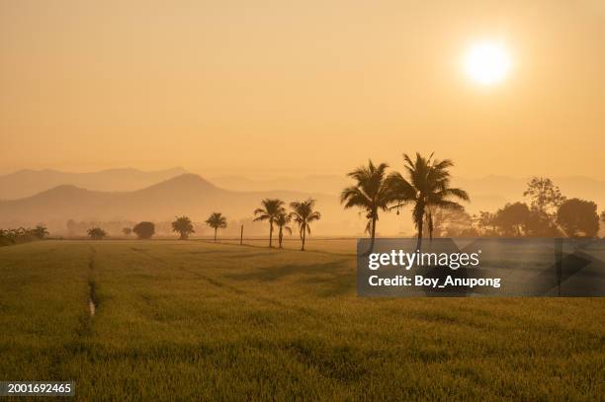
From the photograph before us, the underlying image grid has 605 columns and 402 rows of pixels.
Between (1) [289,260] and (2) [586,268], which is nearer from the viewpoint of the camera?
(2) [586,268]

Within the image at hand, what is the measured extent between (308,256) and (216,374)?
5164 cm

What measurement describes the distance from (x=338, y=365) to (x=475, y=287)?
2018cm

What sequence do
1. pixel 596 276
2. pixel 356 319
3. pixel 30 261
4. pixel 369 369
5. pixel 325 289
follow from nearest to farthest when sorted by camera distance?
pixel 369 369, pixel 356 319, pixel 325 289, pixel 596 276, pixel 30 261

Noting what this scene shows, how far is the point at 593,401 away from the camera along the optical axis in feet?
32.3

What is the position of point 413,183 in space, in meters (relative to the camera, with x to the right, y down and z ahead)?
(11.39, -1.82, 53.22)

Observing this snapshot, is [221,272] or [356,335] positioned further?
[221,272]

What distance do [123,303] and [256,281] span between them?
34.2ft

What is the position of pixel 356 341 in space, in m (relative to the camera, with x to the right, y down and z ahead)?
(1.53, 3.99, 14.78)

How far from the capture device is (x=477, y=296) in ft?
84.0

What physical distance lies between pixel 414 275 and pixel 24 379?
92.5 feet

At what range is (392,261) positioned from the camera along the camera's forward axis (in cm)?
5172

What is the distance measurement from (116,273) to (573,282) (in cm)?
3147

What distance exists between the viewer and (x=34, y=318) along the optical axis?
18.6 m

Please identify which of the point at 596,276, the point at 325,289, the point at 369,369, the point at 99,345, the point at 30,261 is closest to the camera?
the point at 369,369

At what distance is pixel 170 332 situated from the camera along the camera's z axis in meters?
16.2

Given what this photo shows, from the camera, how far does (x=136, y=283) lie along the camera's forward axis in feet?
102

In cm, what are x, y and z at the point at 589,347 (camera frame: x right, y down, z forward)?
(789, 402, 1428)

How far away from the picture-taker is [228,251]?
254 ft

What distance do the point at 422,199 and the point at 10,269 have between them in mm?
38200

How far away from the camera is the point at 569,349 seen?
14.0 m

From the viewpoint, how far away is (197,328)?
55.2 ft
